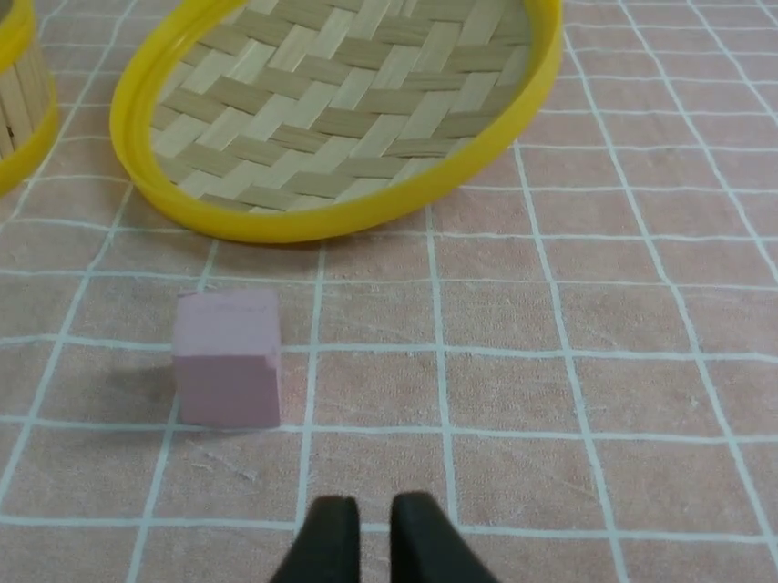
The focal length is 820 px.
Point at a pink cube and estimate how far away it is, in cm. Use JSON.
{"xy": [225, 342], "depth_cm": 26.7}
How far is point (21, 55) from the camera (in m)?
0.394
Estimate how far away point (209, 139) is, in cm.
42.2
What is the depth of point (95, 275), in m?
0.350
